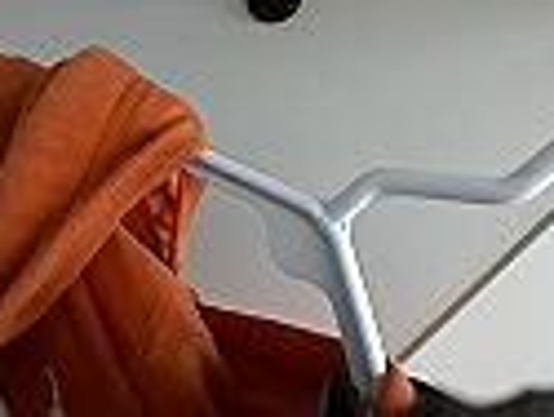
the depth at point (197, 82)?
310 mm.

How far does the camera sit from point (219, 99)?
308 mm.

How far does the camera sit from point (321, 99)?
304 mm.

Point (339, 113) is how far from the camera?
307 mm.

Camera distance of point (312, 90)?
304 mm.

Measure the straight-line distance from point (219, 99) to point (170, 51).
55 mm.

